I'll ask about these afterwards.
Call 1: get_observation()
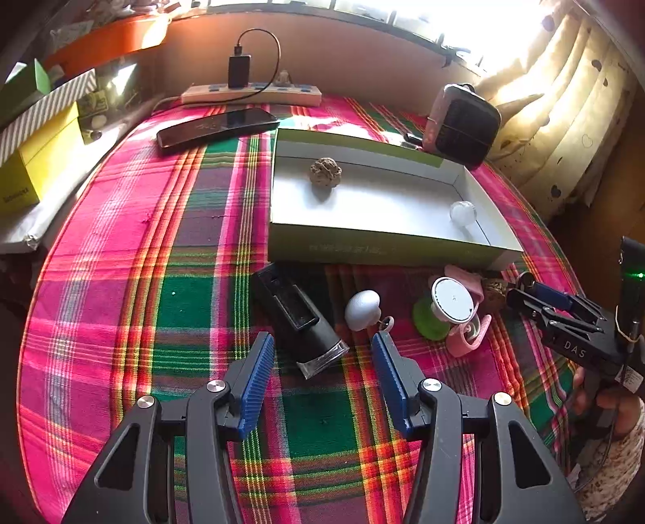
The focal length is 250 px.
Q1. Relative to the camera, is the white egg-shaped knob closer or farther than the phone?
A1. closer

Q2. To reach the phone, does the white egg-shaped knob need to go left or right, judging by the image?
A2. left

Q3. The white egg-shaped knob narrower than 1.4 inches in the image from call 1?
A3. yes

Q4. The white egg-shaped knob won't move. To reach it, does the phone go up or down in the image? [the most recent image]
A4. down

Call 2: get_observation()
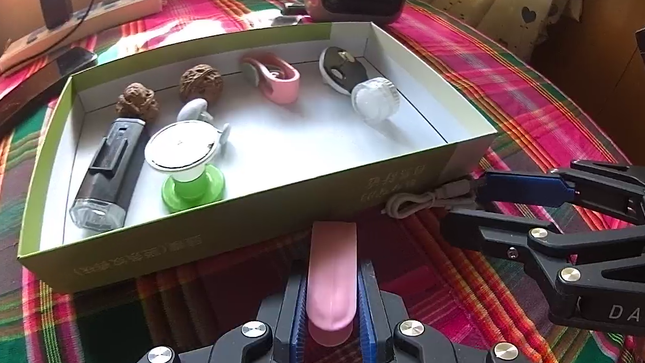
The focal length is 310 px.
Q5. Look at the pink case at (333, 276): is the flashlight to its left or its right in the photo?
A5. left

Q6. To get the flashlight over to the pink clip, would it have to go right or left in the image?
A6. right

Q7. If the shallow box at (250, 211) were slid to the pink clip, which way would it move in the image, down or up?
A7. up

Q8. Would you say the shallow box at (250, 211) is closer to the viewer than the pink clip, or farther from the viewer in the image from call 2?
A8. closer

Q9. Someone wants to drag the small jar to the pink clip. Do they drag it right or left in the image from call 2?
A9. left

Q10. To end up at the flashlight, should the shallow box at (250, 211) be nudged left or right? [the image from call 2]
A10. left

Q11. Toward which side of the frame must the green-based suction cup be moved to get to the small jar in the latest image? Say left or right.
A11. right

